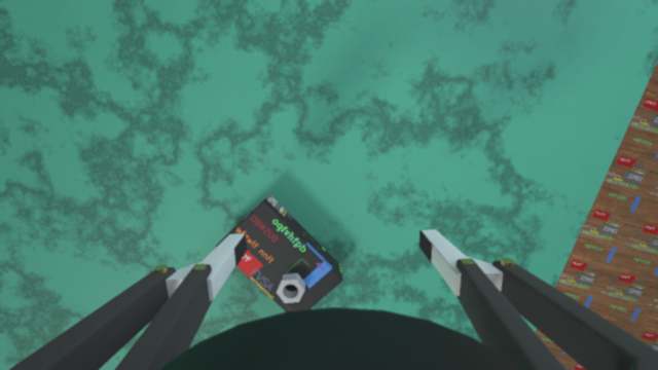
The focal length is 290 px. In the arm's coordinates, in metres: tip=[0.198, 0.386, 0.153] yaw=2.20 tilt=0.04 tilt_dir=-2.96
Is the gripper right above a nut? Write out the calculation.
Nut: at (289, 294)
Going straight down, the gripper lands at: (330, 208)
Error right in the image ~ -0.029 m
Error up in the image ~ -0.050 m
Image right, in the arm's axes = (cos(yaw), sin(yaw)) = (cos(2.20), sin(2.20)) = (-0.589, 0.808)
Image up, in the arm's axes = (-sin(yaw), cos(yaw)) = (-0.808, -0.589)
Move = error right * image right + error up * image up = -0.029 * (-0.589, 0.808) + (-0.050) * (-0.808, -0.589) = (0.057, 0.006) m
Target = tip + move = (0.198, 0.386) + (0.057, 0.006) = (0.255, 0.392) m
Distance to move = sqrt(0.057**2 + 0.006**2) = 0.057 m
Lined up (within 0.02 m)? 0.057 >= 0.02, so no
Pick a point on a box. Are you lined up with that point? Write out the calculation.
Box: at (285, 255)
Going straight down, the gripper lands at: (330, 208)
Error right in the image ~ -0.031 m
Error up in the image ~ -0.024 m
Image right, in the arm's axes = (cos(yaw), sin(yaw)) = (cos(2.20), sin(2.20)) = (-0.589, 0.808)
Image up, in the arm's axes = (-sin(yaw), cos(yaw)) = (-0.808, -0.589)
Move = error right * image right + error up * image up = -0.031 * (-0.589, 0.808) + (-0.024) * (-0.808, -0.589) = (0.038, -0.011) m
Target = tip + move = (0.198, 0.386) + (0.038, -0.011) = (0.236, 0.375) m
Distance to move = sqrt(0.038**2 + (-0.011)**2) = 0.040 m
Lined up (within 0.02 m)? 0.040 >= 0.02, so no
